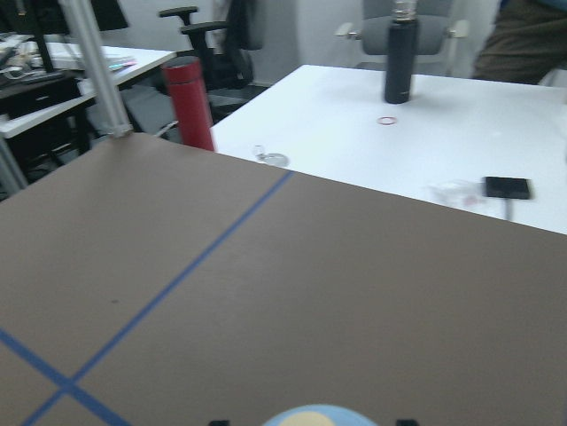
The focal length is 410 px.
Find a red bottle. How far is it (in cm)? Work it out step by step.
Pixel: (191, 103)
Edges: (179, 57), (198, 147)
Size in the image = √((198 − 179)² + (147 − 57)²) = 92 px
Actual size ≈ 15.6 cm
Depth = focal length × actual size ÷ size in the image = 410 × 15.6 ÷ 92 = 69.5 cm
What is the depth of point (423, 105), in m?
0.969
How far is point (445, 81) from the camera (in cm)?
106.2
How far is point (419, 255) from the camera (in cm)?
46.9
